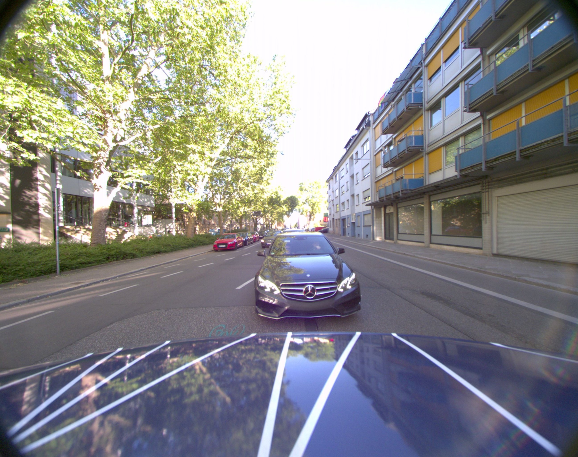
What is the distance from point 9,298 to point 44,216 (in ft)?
40.6

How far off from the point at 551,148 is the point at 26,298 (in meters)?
15.2

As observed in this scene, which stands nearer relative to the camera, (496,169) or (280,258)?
(280,258)

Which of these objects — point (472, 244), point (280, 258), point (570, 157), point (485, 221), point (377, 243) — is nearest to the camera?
point (280, 258)

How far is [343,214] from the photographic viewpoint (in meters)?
34.6

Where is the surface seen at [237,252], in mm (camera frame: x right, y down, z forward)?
(-4072, 1674, 15743)

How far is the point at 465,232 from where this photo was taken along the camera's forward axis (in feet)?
55.0

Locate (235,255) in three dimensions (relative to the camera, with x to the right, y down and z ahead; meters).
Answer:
(-3.81, 1.70, 14.04)

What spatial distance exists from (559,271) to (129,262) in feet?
57.7

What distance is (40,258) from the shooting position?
24.4 feet

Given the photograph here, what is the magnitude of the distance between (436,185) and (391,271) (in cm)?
641

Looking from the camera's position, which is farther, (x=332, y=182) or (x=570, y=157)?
(x=332, y=182)

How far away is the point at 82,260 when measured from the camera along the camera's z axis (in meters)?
8.67

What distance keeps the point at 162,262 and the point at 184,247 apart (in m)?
5.25

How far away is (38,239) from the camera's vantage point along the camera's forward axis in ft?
43.8

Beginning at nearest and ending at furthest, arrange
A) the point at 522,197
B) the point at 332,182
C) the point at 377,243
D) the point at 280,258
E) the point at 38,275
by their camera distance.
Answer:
the point at 280,258
the point at 38,275
the point at 522,197
the point at 377,243
the point at 332,182

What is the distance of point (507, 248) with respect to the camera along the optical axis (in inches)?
326

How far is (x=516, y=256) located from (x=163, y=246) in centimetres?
1912

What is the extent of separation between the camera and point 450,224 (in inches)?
660

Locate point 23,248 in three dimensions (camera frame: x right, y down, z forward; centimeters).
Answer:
(-1021, 69, 775)

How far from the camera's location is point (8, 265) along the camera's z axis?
6.72m

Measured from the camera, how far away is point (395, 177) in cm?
1682

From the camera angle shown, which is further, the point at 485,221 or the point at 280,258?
the point at 485,221
